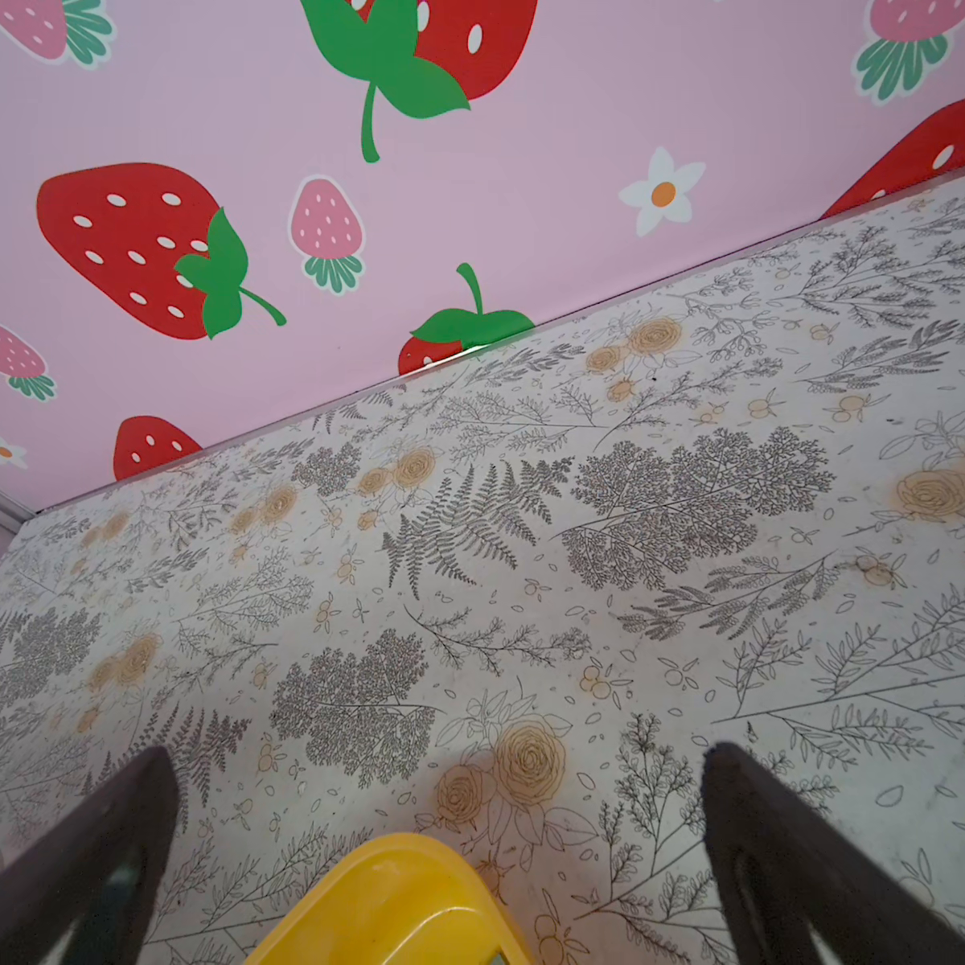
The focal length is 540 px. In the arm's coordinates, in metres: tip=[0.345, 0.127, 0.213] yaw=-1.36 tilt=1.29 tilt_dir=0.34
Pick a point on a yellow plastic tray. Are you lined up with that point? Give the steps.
Yellow plastic tray: pixel (404, 906)
Spot straight below the gripper: (649, 934)
Gap right in the image ≈ -0.104 m
Gap up in the image ≈ 0.014 m
Image right, in the arm's axes = (cos(yaw), sin(yaw)) = (cos(-1.36), sin(-1.36)) = (0.209, -0.978)
Image up, in the arm's axes = (-sin(yaw), cos(yaw)) = (0.978, 0.209)
Move = gap right * image right + gap up * image up = -0.104 * (0.209, -0.978) + 0.014 * (0.978, 0.209) = (-0.008, 0.105) m
New position = tip + move = (0.345, 0.127) + (-0.008, 0.105) = (0.337, 0.232) m
Distance to move = sqrt((-0.008)^2 + 0.105^2) = 0.105 m
Lined up (within 0.02 m)? 0.105 >= 0.02, so no
